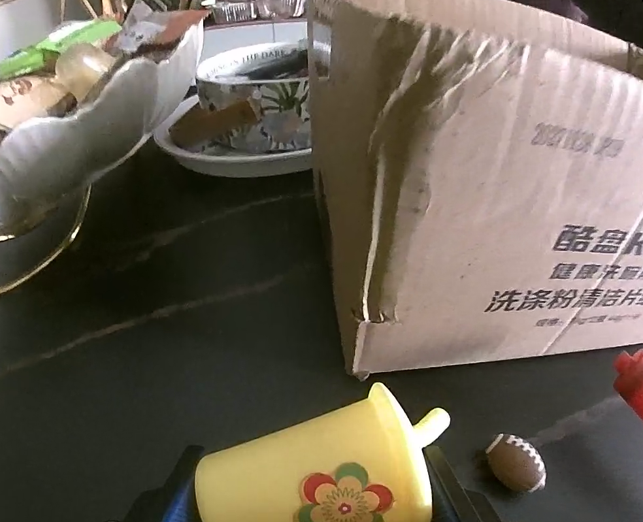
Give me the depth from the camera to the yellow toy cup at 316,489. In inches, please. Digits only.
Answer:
3.2
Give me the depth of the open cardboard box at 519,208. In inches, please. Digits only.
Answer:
4.4
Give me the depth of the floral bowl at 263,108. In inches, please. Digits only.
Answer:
11.5
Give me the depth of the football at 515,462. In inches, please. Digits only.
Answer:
5.3
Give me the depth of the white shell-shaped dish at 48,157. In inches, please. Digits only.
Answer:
6.7
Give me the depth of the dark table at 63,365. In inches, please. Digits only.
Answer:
7.4
